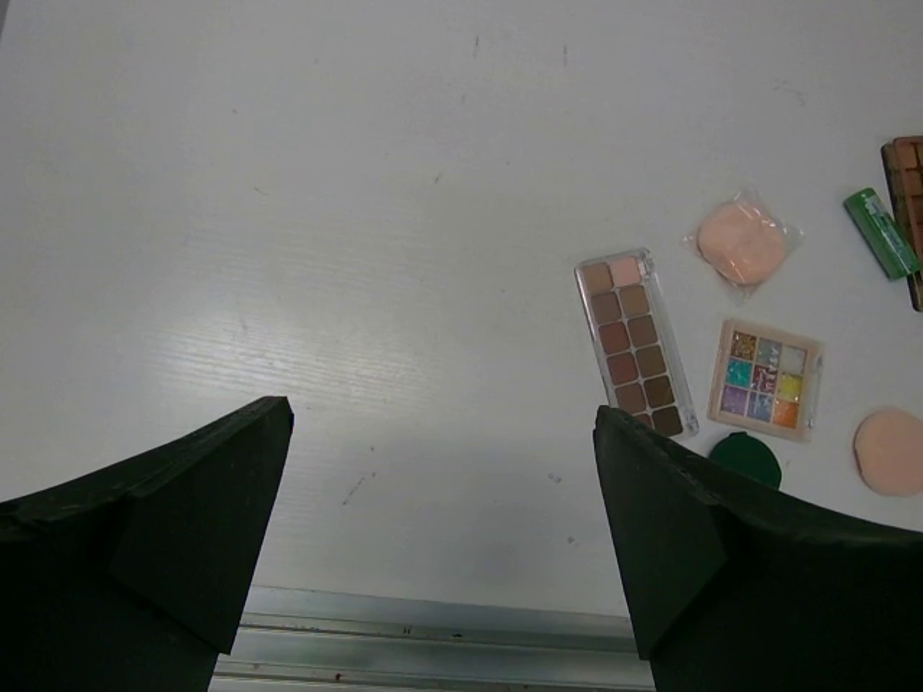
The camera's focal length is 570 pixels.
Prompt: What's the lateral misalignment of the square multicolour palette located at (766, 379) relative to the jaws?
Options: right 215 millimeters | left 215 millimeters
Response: right 215 millimeters

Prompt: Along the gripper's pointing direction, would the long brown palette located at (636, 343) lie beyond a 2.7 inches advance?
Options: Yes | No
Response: Yes

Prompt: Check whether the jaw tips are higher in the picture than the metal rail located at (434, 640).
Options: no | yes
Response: yes

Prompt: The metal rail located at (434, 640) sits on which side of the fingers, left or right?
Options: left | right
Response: left

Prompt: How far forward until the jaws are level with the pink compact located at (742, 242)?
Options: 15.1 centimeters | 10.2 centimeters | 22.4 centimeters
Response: 22.4 centimeters

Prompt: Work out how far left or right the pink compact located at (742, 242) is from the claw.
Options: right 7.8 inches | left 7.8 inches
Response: right 7.8 inches

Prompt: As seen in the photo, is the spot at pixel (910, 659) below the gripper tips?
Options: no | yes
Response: yes

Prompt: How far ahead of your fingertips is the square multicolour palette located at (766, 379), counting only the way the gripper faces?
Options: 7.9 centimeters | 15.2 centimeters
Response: 15.2 centimeters

